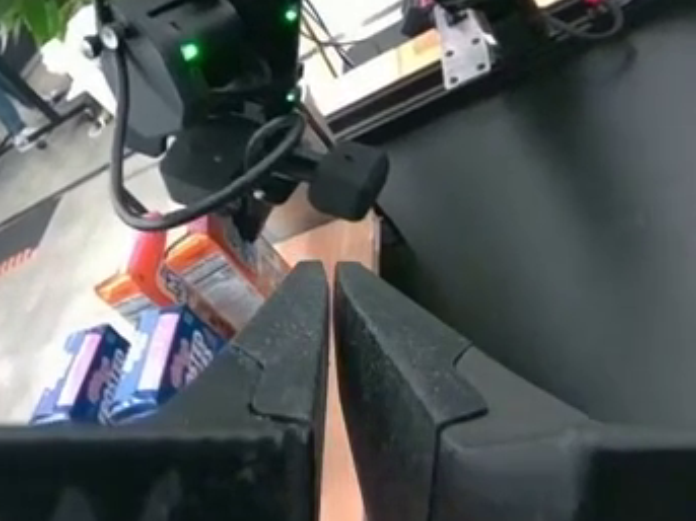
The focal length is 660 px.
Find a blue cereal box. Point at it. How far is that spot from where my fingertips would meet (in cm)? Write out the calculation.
Where the fingertips would meet: pixel (330, 289), depth ≈ 11.0 cm
Blue cereal box: pixel (175, 341), depth ≈ 40.5 cm
Ahead = object depth - fingertip depth = 40.5 - 11.0 = 29.5 cm
Right of the fingertips ≈ -6.8 cm
Down from the fingertips ≈ 8.4 cm
Total distance = sqrt(ahead^2 + right^2 + down^2) = sqrt(29.5^2 + (-6.8)^2 + 8.4^2) = 31.4 cm
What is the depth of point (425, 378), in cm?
6.7
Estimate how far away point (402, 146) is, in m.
0.686
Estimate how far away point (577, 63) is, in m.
0.612
